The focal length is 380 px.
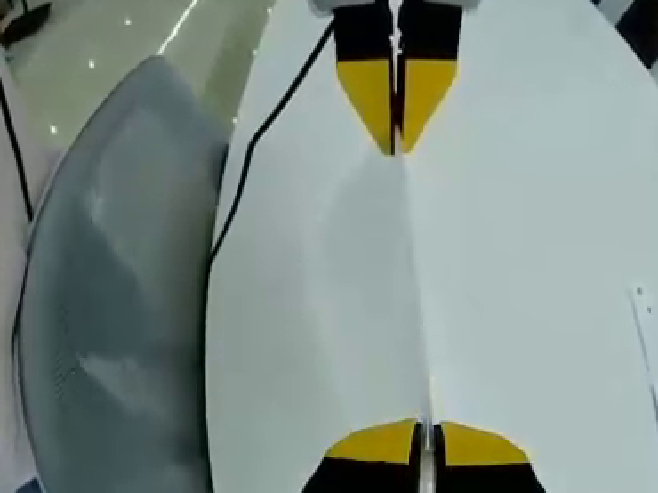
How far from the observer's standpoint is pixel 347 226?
0.426m

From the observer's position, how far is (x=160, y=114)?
38.3cm

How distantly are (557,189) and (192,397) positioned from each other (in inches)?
22.20

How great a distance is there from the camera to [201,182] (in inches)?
17.28

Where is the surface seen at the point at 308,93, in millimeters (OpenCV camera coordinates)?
(-38, -218, 515)

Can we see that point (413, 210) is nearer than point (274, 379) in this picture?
No

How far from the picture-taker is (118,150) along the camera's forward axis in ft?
1.067

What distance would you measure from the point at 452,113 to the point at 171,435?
1.842 ft

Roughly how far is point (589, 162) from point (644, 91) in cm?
57.2

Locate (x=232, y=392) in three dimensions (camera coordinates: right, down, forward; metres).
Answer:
(-0.099, 0.137, 0.336)

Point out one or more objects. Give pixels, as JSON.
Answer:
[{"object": "mesh chair", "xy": [121, 319]}]

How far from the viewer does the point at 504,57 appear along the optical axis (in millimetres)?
641

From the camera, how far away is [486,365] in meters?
0.368

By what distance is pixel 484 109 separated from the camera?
1.811 ft

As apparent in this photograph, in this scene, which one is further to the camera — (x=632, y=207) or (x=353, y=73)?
(x=632, y=207)

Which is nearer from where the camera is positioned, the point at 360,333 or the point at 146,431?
the point at 146,431

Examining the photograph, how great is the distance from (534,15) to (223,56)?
5.581ft

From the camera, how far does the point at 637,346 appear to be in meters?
0.388
